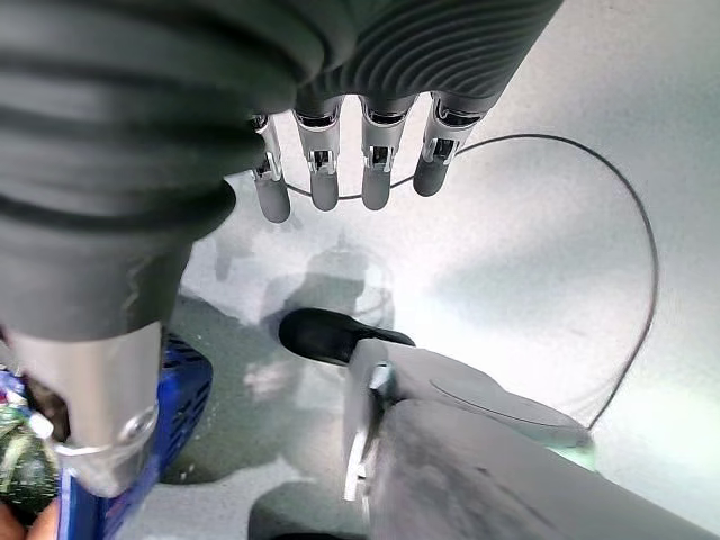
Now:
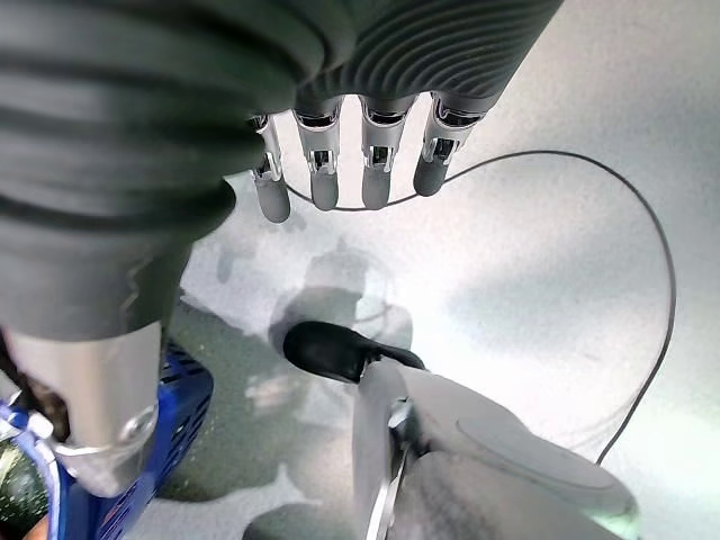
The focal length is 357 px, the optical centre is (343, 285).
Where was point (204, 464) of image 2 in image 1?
[207, 448]
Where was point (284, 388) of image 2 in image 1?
[281, 374]
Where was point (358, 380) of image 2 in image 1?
[349, 360]
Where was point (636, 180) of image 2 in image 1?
[616, 160]
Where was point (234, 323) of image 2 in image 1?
[230, 312]
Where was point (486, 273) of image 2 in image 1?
[473, 256]
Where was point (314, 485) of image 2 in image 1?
[315, 465]
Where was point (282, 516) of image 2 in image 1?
[286, 496]
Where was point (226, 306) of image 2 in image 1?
[223, 296]
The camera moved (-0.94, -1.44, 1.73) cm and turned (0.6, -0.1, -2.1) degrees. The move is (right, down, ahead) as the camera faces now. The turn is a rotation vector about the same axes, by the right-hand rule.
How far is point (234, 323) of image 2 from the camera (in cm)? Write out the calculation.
Match in image 1: (230, 312)
Lens distortion: small
With the camera's turn undone = (230, 312) rotated by (-0.6, 0.1, 2.1) degrees = (230, 312)
Disparity in y = 312 − 323 = -11 px
Pixels from centre = 312 − 285 = 27 px
Depth = (focal length × move down − pixels from centre × move ahead) / disparity = (357 × (-1.44) − 27 × 1.73) / (-11) = (-514.08 − 46.71) / (-11) = -560.79 / (-11) = 51.0 cm
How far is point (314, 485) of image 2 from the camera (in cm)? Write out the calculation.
Match in image 1: (315, 465)
Lens distortion: small
With the camera's turn undone = (315, 465) rotated by (-0.6, 0.1, 2.1) degrees = (309, 469)
Disparity in y = 469 − 485 = -16 px
Pixels from centre = 469 − 285 = 184 px
Depth = (focal length × move down − pixels from centre × move ahead) / disparity = (357 × (-1.44) − 184 × 1.73) / (-16) = (-514.08 − 318.32) / (-16) = -832.4 / (-16) = 52.0 cm
